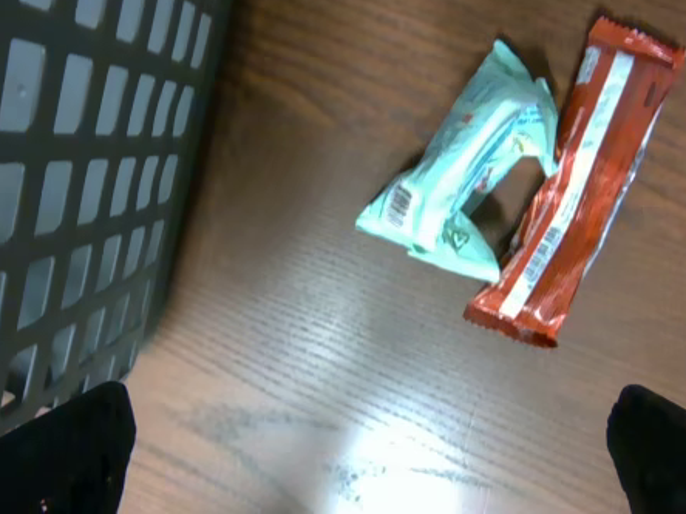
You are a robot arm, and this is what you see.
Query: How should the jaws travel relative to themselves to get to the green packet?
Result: Right 6.3 centimetres, up 1.5 centimetres, forward 16.7 centimetres
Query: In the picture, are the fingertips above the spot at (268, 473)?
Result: Yes
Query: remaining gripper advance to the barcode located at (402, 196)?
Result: 17.1 centimetres
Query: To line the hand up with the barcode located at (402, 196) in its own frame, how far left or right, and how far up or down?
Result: Right 1.8 centimetres, down 2.3 centimetres
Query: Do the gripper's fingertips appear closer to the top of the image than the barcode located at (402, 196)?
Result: No
